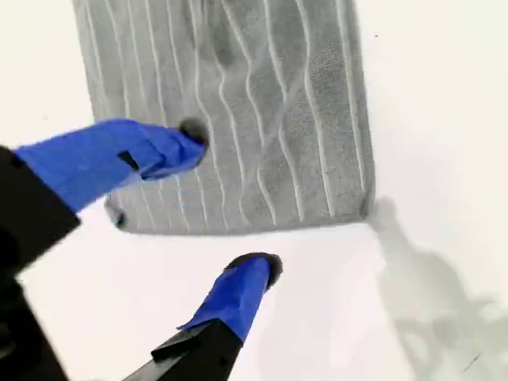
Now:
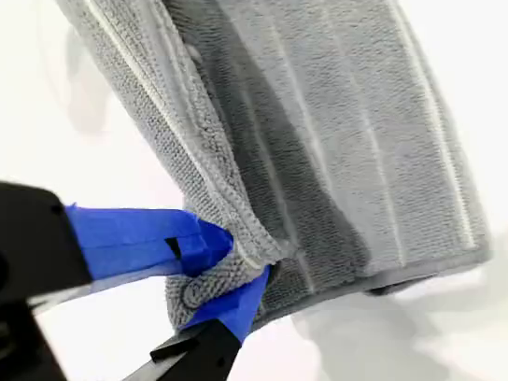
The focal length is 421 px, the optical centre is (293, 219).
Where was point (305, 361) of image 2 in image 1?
[378, 266]
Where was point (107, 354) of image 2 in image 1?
[208, 250]
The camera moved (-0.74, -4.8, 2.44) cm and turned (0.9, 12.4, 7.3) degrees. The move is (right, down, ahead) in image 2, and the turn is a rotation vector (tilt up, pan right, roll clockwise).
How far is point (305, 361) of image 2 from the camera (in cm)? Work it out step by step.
Same point in image 1: (378, 266)
Lens distortion: small
Corrected for the turn = (378, 266) rotated by (-0.9, -12.4, -7.3) degrees = (292, 266)
Parallax in y = 266 − 361 = -95 px
Pixels from centre = 266 − 219 = 47 px
Depth = (focal length × move down − pixels from centre × move ahead) / parallax = (421 × (-4.8) − 47 × 2.44) / (-95) = (-2020.8 − 114.68) / (-95) = -2135.48 / (-95) = 22.5 cm
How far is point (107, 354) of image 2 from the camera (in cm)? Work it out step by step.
Same point in image 1: (208, 250)
Lens distortion: small
Corrected for the turn = (208, 250) rotated by (-0.9, -12.4, -7.3) degrees = (113, 276)
Parallax in y = 276 − 354 = -78 px
Pixels from centre = 276 − 219 = 57 px
Depth = (focal length × move down − pixels from centre × move ahead) / parallax = (421 × (-4.8) − 57 × 2.44) / (-78) = (-2020.8 − 139.08) / (-78) = -2159.88 / (-78) = 27.7 cm
